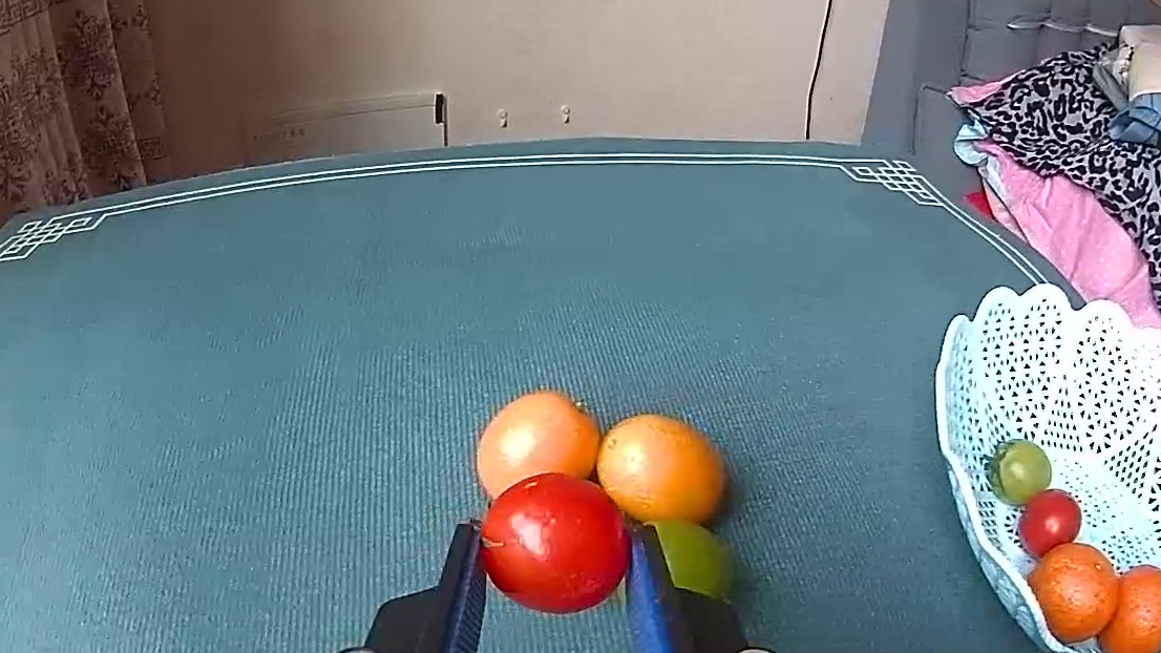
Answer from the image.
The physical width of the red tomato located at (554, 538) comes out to 2.7cm.
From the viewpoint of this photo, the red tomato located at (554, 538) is 11.1cm away.
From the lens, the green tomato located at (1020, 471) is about 20.9cm away.
